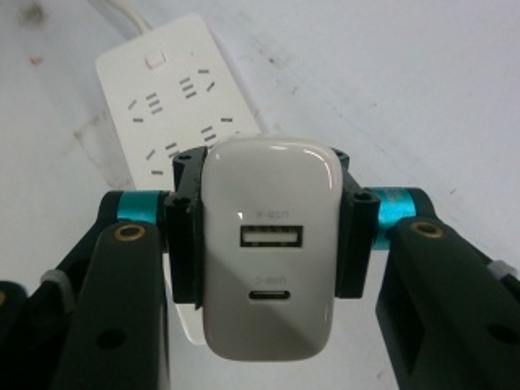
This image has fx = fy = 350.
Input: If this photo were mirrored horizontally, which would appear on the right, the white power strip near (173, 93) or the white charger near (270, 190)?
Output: the white power strip
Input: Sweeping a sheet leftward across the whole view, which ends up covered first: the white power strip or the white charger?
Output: the white charger
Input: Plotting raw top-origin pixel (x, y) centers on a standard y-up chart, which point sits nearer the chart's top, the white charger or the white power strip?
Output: the white charger
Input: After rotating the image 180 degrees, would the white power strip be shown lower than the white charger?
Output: yes
